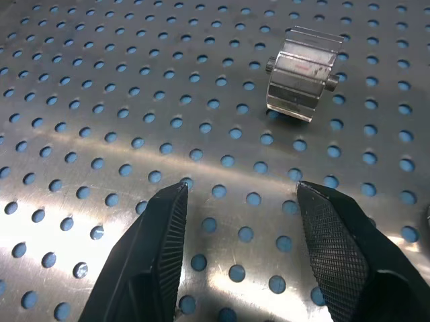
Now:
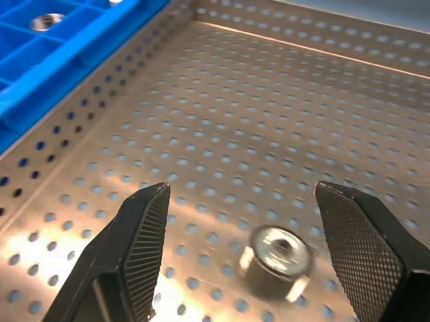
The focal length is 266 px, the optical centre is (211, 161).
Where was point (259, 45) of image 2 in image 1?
out of view
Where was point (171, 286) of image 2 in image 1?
[36, 199]
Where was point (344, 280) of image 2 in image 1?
on the gripper
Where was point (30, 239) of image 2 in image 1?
out of view
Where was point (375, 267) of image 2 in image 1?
on the gripper
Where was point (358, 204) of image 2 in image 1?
on the gripper
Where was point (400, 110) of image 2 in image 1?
out of view
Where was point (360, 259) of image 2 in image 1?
on the gripper
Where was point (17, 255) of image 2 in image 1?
out of view
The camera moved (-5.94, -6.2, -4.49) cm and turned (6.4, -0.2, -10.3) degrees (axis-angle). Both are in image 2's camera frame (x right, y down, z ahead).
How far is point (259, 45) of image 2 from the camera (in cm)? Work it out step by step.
Match in image 1: out of view, so can't triangulate
Depth by eye ≈ 32.3 cm
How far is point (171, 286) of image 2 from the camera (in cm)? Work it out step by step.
Match in image 1: (36, 199)
Lens distortion: small
Without the rotation = (36, 199) rotated by (-6.4, 0.2, 10.3) degrees = (28, 197)
Shift in x = 28 − 171 = -143 px
Pixels from centre = 28 − 211 = -183 px
Depth = (focal length × move right − pixels from centre × move ahead) ÷ shift = (266 × (-5.94) − (-183) × (-4.49)) ÷ (-143) = (-1580.04 − 821.67) ÷ (-143) = -2401.71 ÷ (-143) = 16.8 cm
